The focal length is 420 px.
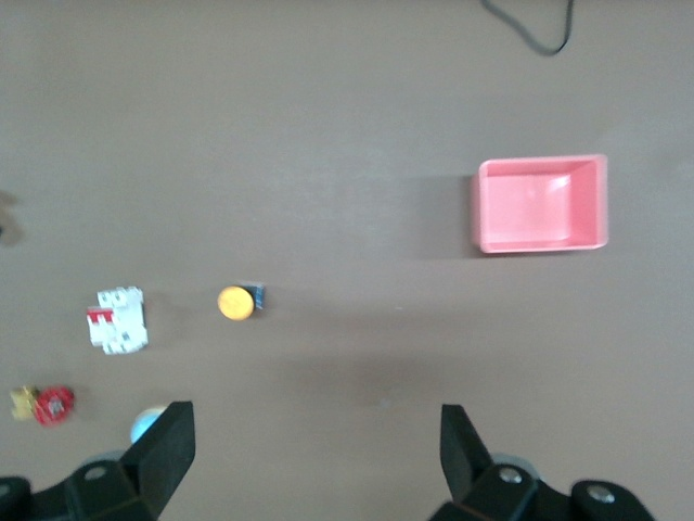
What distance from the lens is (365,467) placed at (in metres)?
0.589

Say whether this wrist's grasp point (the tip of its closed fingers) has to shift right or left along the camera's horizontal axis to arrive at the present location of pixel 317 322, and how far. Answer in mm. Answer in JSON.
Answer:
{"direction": "left", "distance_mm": 34}

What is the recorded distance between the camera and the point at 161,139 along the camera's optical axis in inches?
22.23

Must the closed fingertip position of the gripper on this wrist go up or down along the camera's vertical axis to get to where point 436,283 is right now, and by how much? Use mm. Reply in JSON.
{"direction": "up", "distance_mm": 30}

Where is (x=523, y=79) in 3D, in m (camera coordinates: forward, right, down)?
(0.554, 0.231, -0.243)

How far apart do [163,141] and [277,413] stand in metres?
0.404

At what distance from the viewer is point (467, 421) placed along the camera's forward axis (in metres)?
0.130

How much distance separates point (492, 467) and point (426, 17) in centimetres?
58.3

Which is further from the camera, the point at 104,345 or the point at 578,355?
the point at 578,355

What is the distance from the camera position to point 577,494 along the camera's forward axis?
0.097 m

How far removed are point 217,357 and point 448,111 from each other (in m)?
0.460

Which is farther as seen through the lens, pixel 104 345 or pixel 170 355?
pixel 170 355

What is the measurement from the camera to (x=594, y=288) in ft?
1.871

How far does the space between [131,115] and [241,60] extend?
0.545ft

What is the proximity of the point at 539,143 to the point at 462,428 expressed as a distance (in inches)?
20.77

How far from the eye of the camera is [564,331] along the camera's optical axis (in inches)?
22.61

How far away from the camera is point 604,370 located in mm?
577

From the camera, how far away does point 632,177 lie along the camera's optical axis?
1.839 feet

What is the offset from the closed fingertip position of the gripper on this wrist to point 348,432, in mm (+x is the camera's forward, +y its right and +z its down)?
(423, 9, 179)

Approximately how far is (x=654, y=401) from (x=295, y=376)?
0.501 meters

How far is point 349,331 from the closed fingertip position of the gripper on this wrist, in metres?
0.416

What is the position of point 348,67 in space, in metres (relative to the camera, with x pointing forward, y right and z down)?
(0.556, -0.002, -0.258)

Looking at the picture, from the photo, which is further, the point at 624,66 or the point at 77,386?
the point at 77,386

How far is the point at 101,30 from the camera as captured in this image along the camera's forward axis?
557 millimetres

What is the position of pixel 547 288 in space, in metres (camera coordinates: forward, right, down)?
(0.571, 0.270, 0.035)
